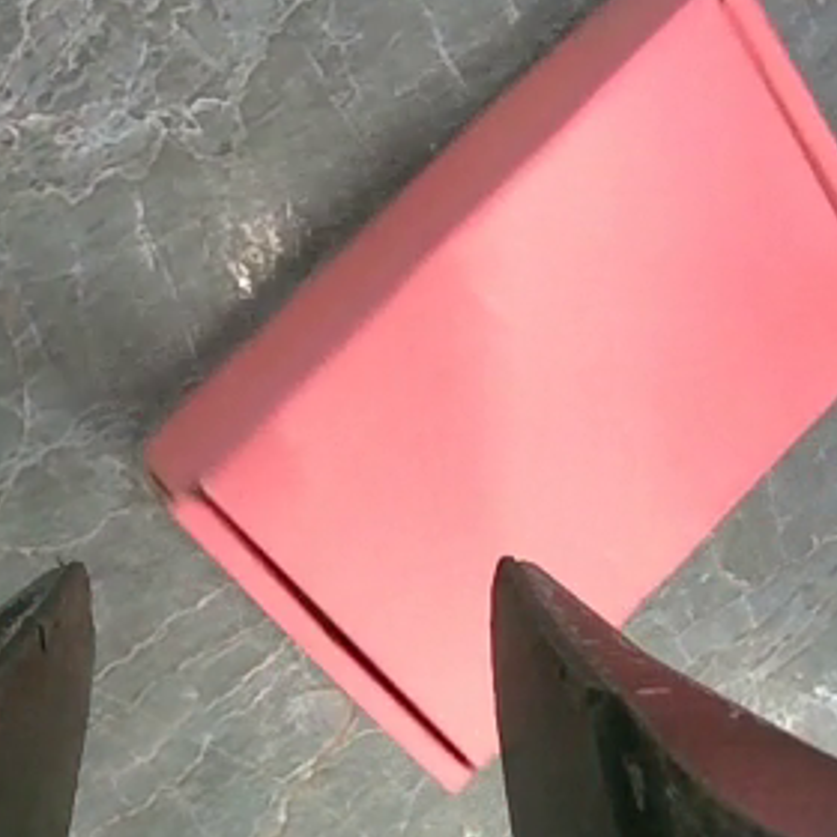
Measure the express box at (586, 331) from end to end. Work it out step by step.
Real span ≈ 13.0 cm
Endpoints: (286, 632), (814, 104)
Span in the image = √((814 − 286)² + (632 − 104)²) = 747 px
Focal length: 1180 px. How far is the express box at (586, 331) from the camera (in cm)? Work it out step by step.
Distance from the camera = focal length × real span ÷ span in the image = 1180 × 13.0 ÷ 747 = 20.5 cm
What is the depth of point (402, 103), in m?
0.206
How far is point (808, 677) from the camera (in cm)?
27.3
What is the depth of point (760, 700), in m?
0.270
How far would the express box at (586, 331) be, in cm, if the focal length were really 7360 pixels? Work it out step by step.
Distance from the camera = focal length × real span ÷ span in the image = 7360 × 13.0 ÷ 747 = 128.1 cm
